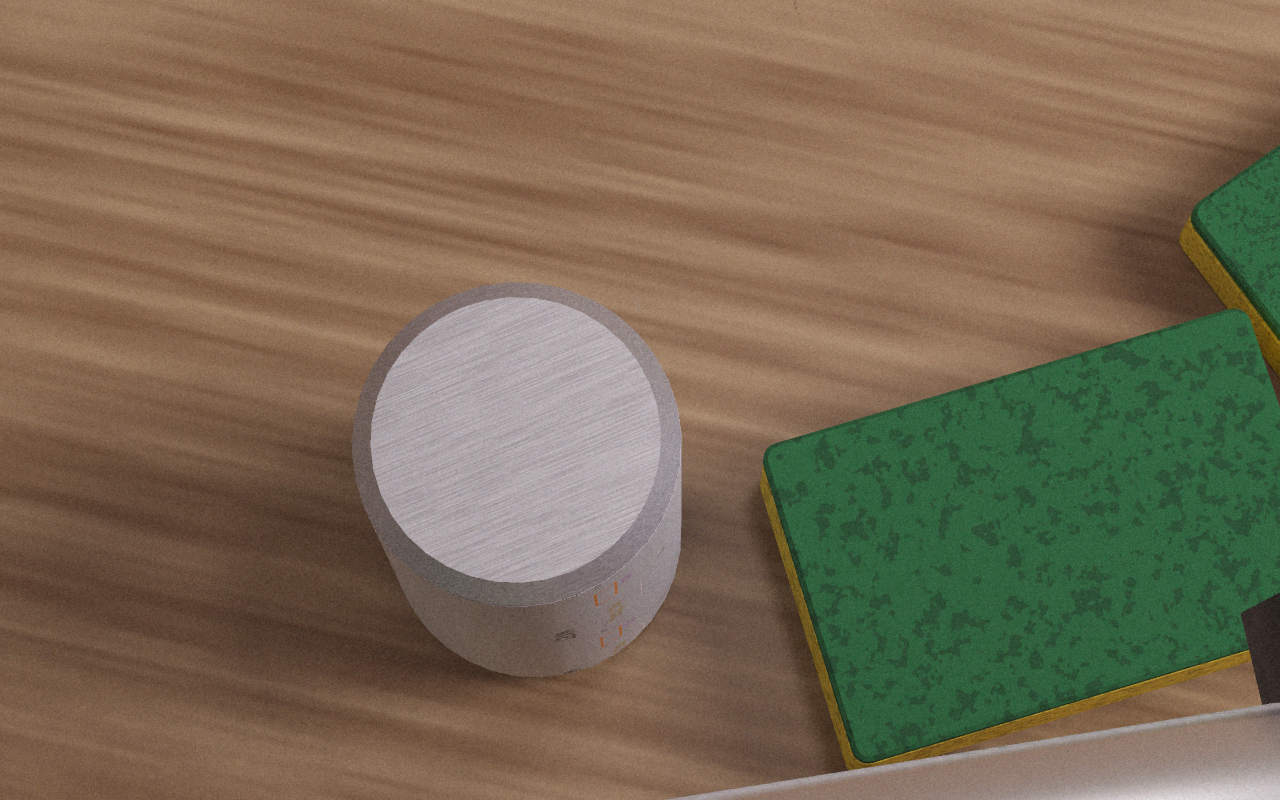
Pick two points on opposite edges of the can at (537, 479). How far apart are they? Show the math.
Real span ~ 6.5 cm
Endpoints: (355, 479), (680, 479)
Span in pixels = 680 - 355 = 325 px
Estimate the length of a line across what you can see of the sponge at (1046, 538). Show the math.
Real span ~ 7.7 cm
Endpoints: (998, 377), (1096, 707)
Span in pixels = sqrt((1096 - 998)**2 + (707 - 377)**2) = 344 px
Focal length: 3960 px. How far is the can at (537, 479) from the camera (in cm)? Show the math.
Depth = focal length * real span / span in pixels = 3960 * 6.5 / 325 = 79.2 cm
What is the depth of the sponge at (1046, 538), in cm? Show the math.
Depth = focal length * real span / span in pixels = 3960 * 7.7 / 344 = 88.6 cm
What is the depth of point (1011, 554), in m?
0.87
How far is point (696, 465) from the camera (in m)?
0.91
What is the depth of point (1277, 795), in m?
0.44
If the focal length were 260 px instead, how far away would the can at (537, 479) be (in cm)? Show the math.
Depth = focal length * real span / span in pixels = 260 * 6.5 / 325 = 5.2 cm
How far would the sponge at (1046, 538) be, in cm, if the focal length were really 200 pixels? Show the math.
Depth = focal length * real span / span in pixels = 200 * 7.7 / 344 = 4.5 cm
